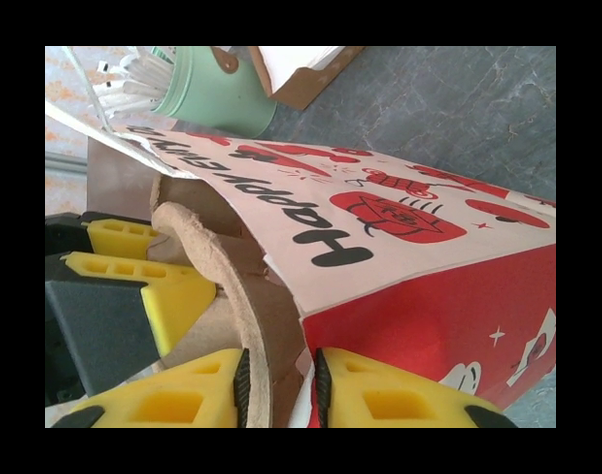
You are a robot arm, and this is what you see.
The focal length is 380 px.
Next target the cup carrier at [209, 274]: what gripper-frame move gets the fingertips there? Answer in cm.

left by 2.4 / up by 0.3 / forward by 3.6

